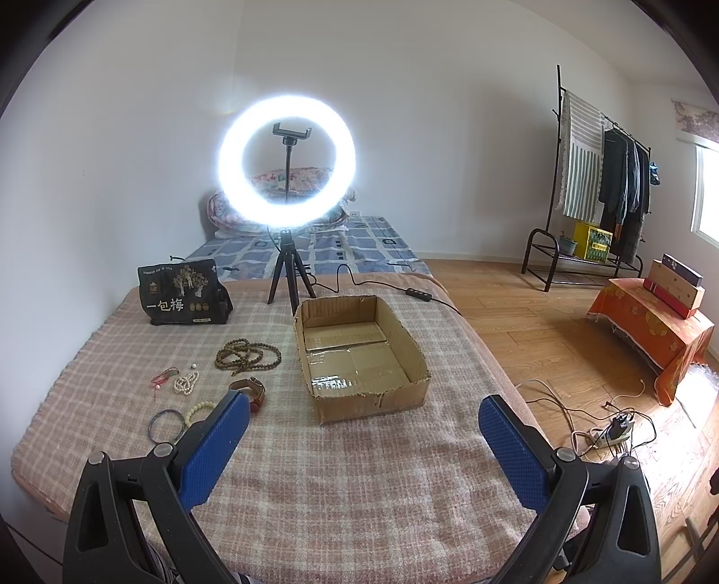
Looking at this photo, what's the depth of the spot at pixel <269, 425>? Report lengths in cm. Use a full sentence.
The depth at the spot at pixel <269, 425> is 35.3 centimetres.
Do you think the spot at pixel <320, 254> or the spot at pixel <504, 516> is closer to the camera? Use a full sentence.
The nearer to the camera, of the spot at pixel <320, 254> and the spot at pixel <504, 516>, is the spot at pixel <504, 516>.
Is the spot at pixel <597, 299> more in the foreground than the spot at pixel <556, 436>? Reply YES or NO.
NO
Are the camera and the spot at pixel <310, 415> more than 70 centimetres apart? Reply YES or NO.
NO
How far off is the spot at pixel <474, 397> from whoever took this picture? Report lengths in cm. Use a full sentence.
Relative to the camera, the spot at pixel <474, 397> sits at a depth of 40.4 centimetres.
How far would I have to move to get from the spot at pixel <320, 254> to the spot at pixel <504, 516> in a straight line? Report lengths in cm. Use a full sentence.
The actual distance between the spot at pixel <320, 254> and the spot at pixel <504, 516> is close to 100.3 centimetres.
